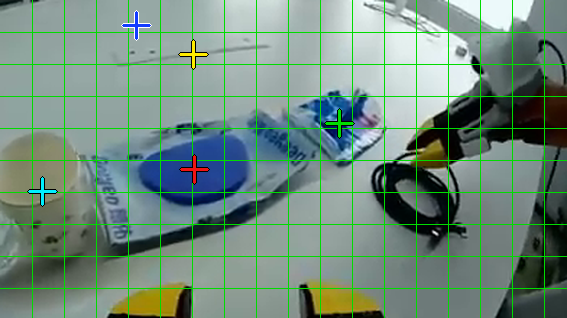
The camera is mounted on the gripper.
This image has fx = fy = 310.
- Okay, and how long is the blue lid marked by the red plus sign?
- Approximately 10.3 centimeters.
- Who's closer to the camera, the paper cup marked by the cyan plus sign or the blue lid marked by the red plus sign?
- The paper cup.
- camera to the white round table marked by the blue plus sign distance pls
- Approximately 57.5 centimeters.
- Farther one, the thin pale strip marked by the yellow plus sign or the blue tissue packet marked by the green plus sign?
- The thin pale strip.
